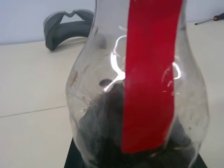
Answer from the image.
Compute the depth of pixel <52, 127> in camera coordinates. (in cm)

Roughly 18.9 cm

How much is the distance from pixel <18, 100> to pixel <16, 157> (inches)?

Roughly 4.7 in

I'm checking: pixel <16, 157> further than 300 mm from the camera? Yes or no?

No

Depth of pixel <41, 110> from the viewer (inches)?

Roughly 8.6 in

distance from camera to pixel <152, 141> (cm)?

Roughly 7.3 cm

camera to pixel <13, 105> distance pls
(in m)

Roughly 0.236 m

